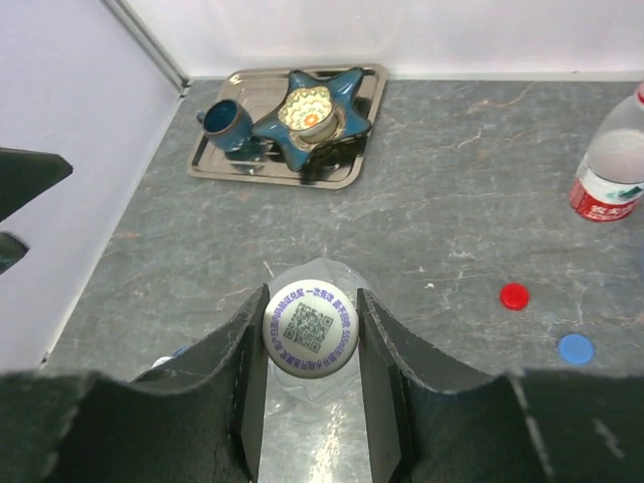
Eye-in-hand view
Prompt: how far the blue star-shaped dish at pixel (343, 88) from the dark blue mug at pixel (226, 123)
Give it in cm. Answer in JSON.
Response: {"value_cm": 22.5}

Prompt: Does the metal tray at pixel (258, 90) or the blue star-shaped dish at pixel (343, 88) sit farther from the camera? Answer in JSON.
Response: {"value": "metal tray"}

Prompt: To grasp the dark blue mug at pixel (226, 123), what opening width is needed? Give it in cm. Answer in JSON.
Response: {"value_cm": 8.4}

